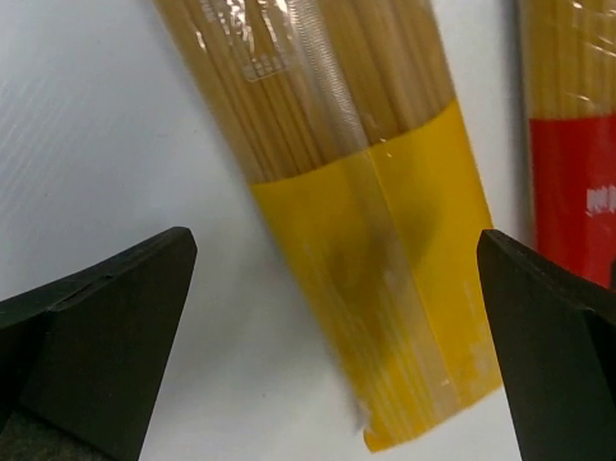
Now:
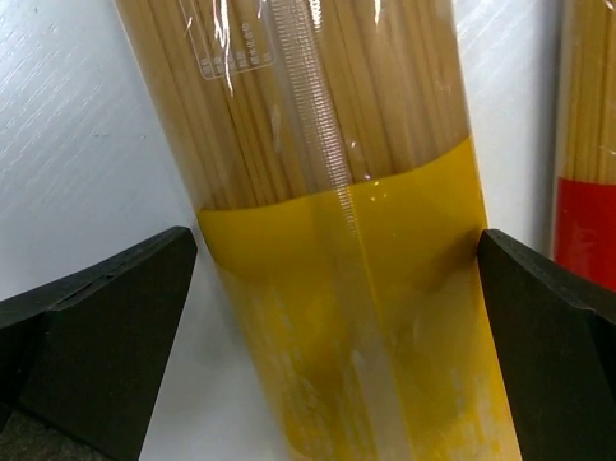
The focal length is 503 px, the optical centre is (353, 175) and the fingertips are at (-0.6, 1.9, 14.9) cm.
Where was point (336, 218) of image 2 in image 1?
[360, 175]
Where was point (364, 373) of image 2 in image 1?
[396, 291]
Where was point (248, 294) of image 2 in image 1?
[298, 244]
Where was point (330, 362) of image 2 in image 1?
[369, 288]
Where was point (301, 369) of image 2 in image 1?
[347, 296]
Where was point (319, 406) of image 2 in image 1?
[364, 323]
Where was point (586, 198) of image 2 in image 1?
[552, 132]
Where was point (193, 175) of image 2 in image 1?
[244, 156]
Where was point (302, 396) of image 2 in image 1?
[350, 317]
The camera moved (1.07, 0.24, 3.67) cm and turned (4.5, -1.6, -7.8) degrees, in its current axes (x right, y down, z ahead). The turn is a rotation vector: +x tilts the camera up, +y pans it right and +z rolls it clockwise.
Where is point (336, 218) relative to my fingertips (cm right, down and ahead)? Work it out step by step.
Match in image 1: (360, 175)
Lens distortion: small
Without the rotation = (360, 175) rotated by (-4.5, 1.6, 7.8) degrees = (371, 216)
Shift in x = 371 - 336 = 35 px
Pixels from centre = 371 - 353 = 18 px
Depth = (focal length · move right - pixels from centre · move ahead) / shift = (503 · 1.07 - 18 · 3.67) / 35 = (538.21 - 66.06) / 35 = 472.15 / 35 = 13.5 cm
Right of the camera = (x - centre x) · depth / focal length = (336 - 353) · 13.5 / 503 = -0.5 cm
Down from the camera = (y - centre y) · depth / focal length = (218 - 175) · 13.5 / 503 = 1.2 cm
From the fingertips = (right, down, depth) - fingertips = (-0.5, 1.2, 13.5) - (-0.6, 1.9, 14.9) = (0.1, -0.7, -1.4) cm
Between the fingers? maybe
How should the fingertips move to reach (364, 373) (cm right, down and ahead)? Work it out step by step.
Match in image 1: (396, 291)
Lens distortion: small
Without the rotation = (396, 291) rotated by (-4.5, 1.6, 7.8) degrees = (392, 340)
Shift in y = 340 - 373 = -33 px
Pixels from centre = 340 - 175 = 165 px
Depth = (focal length · move down - pixels from centre · move ahead) / shift = (503 · 0.24 - 165 · 3.67) / (-33) = (120.72 - 605.55) / (-33) = -484.83 / (-33) = 14.7 cm
Right of the camera = (x - centre x) · depth / focal length = (364 - 353) · 14.7 / 503 = 0.3 cm
Down from the camera = (y - centre y) · depth / focal length = (373 - 175) · 14.7 / 503 = 5.8 cm
From the fingertips = (right, down, depth) - fingertips = (0.3, 5.8, 14.7) - (-0.6, 1.9, 14.9) = (0.9, 3.9, -0.2) cm
Between the fingers? no
